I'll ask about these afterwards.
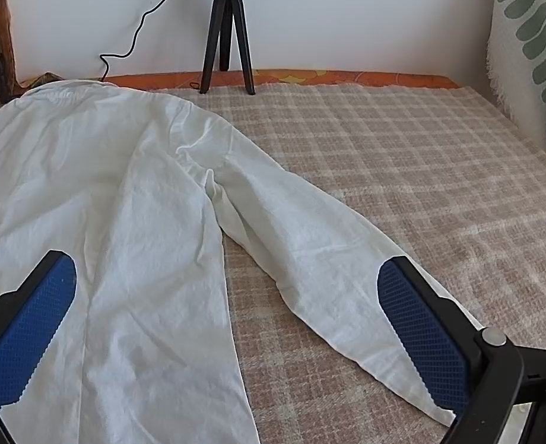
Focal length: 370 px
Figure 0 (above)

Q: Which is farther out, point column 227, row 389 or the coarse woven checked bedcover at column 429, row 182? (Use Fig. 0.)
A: As for point column 227, row 389 and the coarse woven checked bedcover at column 429, row 182, the farther away is the coarse woven checked bedcover at column 429, row 182.
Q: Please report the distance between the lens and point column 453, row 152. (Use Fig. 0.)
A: From where the picture was taken, point column 453, row 152 is about 46 cm away.
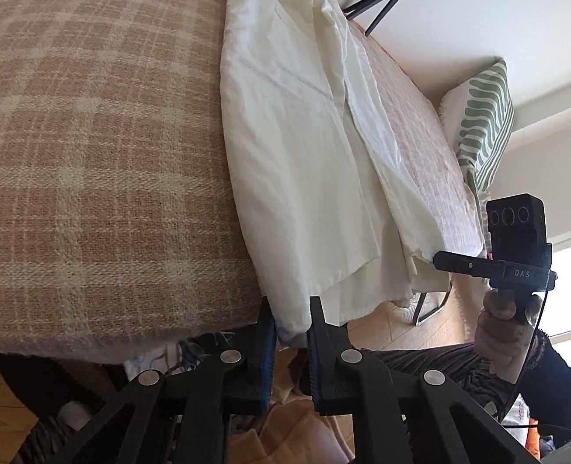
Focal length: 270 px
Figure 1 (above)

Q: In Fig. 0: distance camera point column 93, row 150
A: The camera is separated from point column 93, row 150 by 39 cm.
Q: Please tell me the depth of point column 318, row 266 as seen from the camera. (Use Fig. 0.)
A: From the lens, point column 318, row 266 is about 28 cm away.
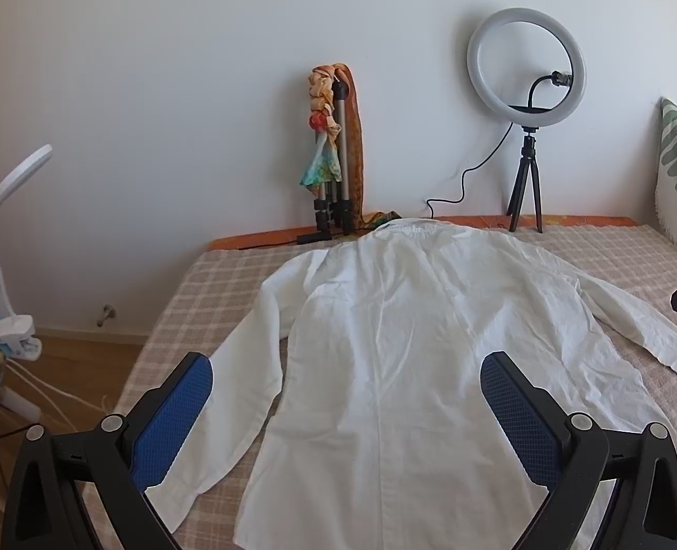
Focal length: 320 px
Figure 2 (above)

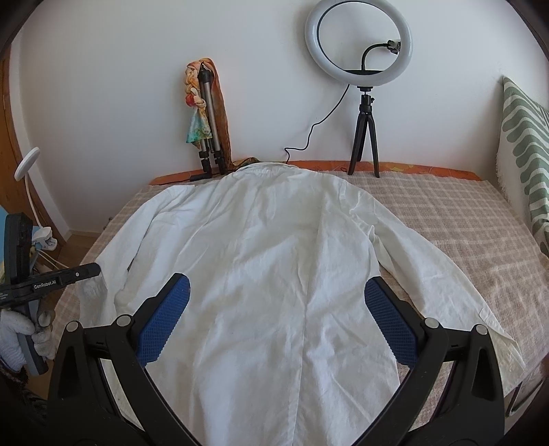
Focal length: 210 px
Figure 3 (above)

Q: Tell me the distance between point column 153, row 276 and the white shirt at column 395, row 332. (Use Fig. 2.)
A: A straight line from point column 153, row 276 to the white shirt at column 395, row 332 would be 69 cm long.
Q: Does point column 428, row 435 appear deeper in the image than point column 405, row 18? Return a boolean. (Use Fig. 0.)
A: False
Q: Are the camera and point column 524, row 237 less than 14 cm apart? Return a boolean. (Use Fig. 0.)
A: False
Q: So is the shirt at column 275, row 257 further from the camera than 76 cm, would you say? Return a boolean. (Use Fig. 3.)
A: False
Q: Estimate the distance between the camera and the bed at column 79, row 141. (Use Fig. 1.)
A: The bed at column 79, row 141 lies at roughly 9 cm from the camera.
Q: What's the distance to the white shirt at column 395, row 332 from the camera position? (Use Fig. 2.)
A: The distance from the camera to the white shirt at column 395, row 332 is 38 cm.
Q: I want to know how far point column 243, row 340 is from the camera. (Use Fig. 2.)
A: Point column 243, row 340 lies at roughly 38 cm from the camera.
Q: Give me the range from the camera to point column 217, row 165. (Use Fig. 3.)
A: Point column 217, row 165 sits 61 cm from the camera.
